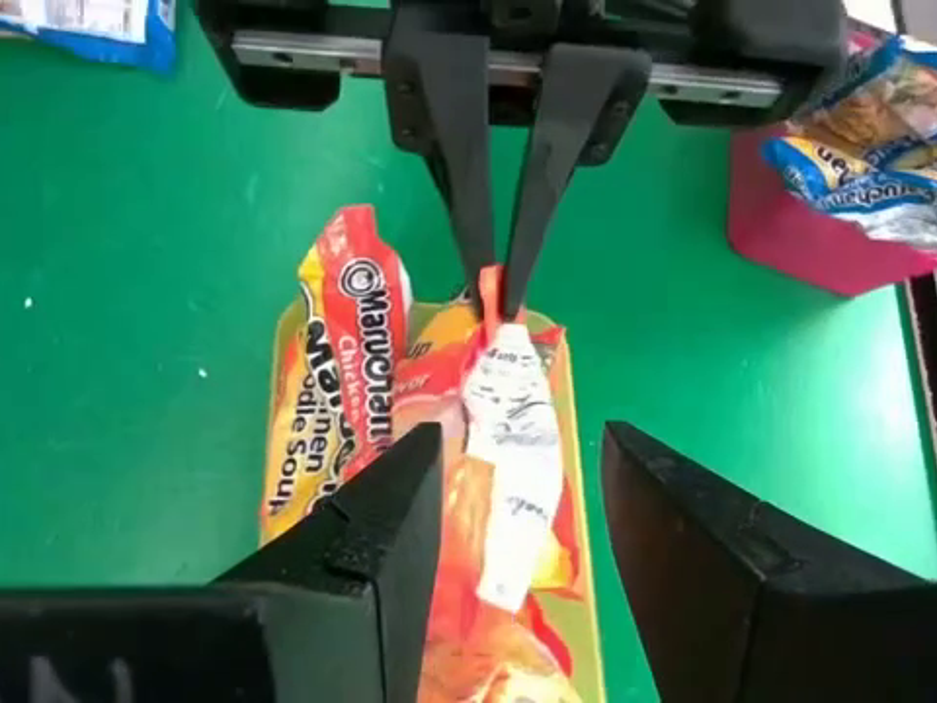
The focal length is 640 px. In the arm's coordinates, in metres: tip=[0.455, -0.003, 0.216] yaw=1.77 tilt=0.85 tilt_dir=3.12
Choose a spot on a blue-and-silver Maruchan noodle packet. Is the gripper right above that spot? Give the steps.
Blue-and-silver Maruchan noodle packet: pixel (920, 125)
Spot straight below the gripper: (456, 526)
Offset right in the picture: about 0.260 m
Offset up in the picture: about 0.229 m
Picture right, in the arm's axes = (cos(yaw), sin(yaw)) = (cos(1.77), sin(1.77)) = (-0.198, 0.980)
Picture up, in the arm's axes = (-sin(yaw), cos(yaw)) = (-0.980, -0.198)
Move = offset right * picture right + offset up * picture up = 0.260 * (-0.198, 0.980) + 0.229 * (-0.980, -0.198) = (-0.276, 0.209) m
Goal = tip + move = (0.455, -0.003) + (-0.276, 0.209) = (0.179, 0.206) m
Distance to move = sqrt((-0.276)^2 + 0.209^2) = 0.346 m
Lined up (within 0.02 m)? 0.346 >= 0.02, so no
